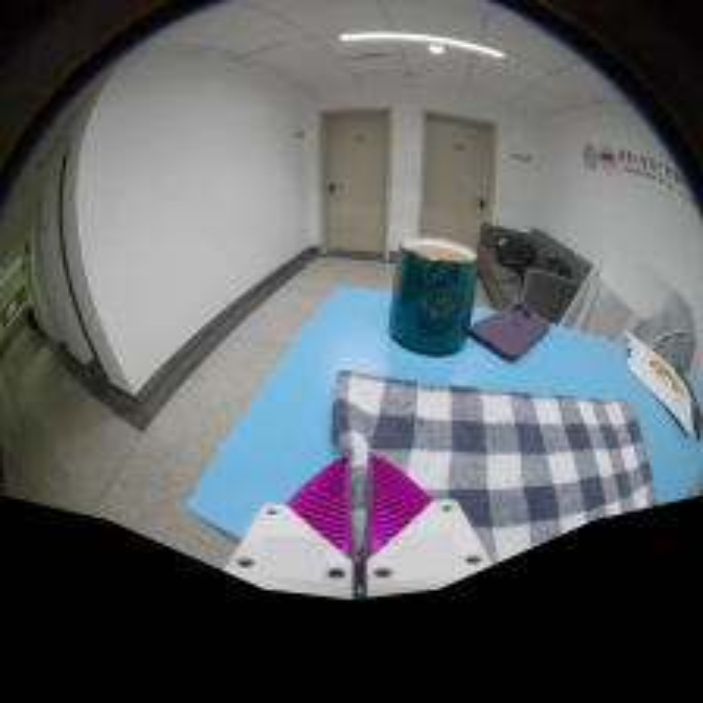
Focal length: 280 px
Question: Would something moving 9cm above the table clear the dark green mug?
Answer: Nope

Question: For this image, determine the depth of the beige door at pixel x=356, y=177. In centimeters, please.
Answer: 318.4cm or so.

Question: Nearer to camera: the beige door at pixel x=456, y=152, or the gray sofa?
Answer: the gray sofa

